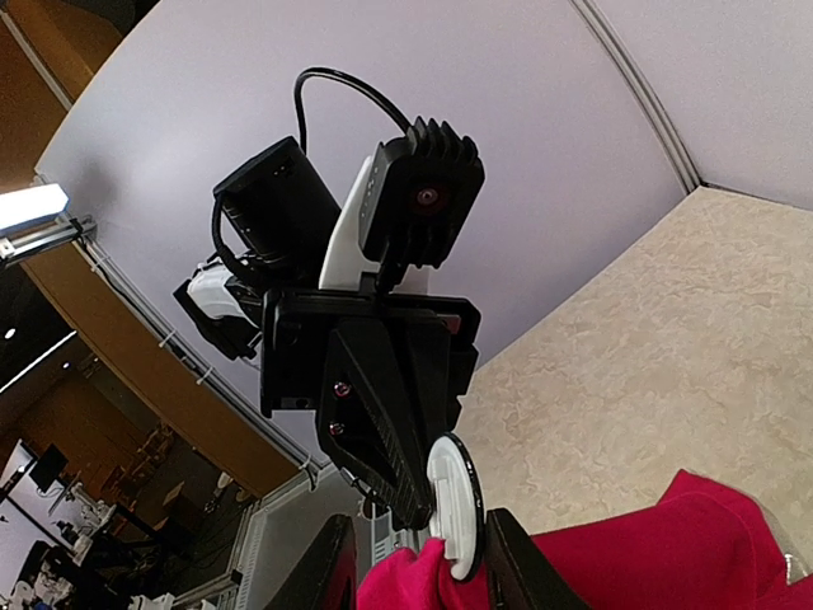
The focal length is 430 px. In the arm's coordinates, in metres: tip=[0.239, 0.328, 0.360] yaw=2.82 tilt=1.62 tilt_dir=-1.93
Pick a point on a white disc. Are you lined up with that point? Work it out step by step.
White disc: at (459, 521)
Spot straight below the gripper: (462, 569)
Error right in the image ~ 0.004 m
Error up in the image ~ 0.009 m
Image right, in the arm's axes = (cos(yaw), sin(yaw)) = (cos(2.82), sin(2.82)) = (-0.949, 0.316)
Image up, in the arm's axes = (-sin(yaw), cos(yaw)) = (-0.316, -0.949)
Move = error right * image right + error up * image up = 0.004 * (-0.949, 0.316) + 0.009 * (-0.316, -0.949) = (-0.007, -0.007) m
New position = tip + move = (0.239, 0.328) + (-0.007, -0.007) = (0.232, 0.321) m
Distance to move = sqrt((-0.007)**2 + (-0.007)**2) = 0.010 m
Lined up (within 0.02 m)? 0.010 < 0.02, so yes
